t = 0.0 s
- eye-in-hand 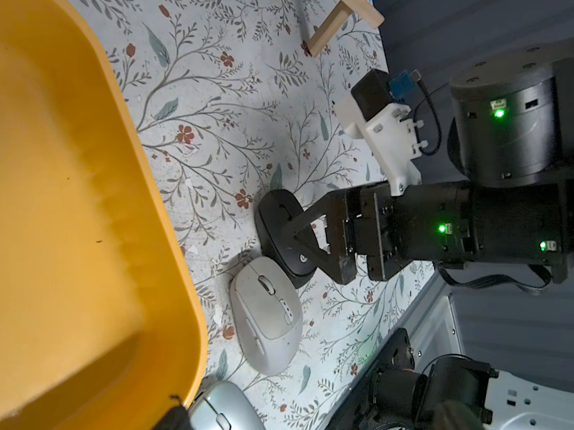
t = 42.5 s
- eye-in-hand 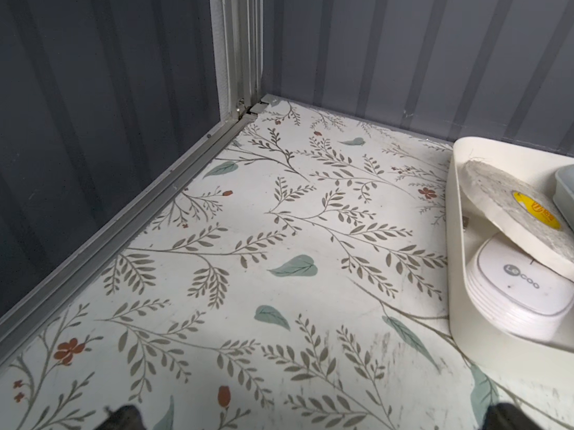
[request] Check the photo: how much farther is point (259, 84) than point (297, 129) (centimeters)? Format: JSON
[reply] {"result_cm": 9.2}
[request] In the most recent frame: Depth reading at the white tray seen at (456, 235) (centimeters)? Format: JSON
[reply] {"result_cm": 21.7}
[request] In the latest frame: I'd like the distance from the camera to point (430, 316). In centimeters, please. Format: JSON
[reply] {"result_cm": 21.0}
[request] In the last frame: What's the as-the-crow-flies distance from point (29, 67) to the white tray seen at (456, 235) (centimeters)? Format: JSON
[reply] {"result_cm": 28.3}
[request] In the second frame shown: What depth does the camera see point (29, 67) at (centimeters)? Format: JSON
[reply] {"result_cm": 22.9}
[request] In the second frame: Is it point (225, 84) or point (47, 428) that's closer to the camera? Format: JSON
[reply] {"result": "point (47, 428)"}
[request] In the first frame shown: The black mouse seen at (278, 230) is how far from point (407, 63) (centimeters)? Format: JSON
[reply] {"result_cm": 43.4}
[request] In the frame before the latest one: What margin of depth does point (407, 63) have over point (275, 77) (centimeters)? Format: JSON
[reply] {"result_cm": 21.7}
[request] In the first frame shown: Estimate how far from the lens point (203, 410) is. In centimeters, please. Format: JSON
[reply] {"result_cm": 27.1}
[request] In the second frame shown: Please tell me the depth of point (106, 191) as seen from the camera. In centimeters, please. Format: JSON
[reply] {"result_cm": 31.3}
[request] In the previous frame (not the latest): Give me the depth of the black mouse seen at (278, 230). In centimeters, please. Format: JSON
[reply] {"result_cm": 32.9}
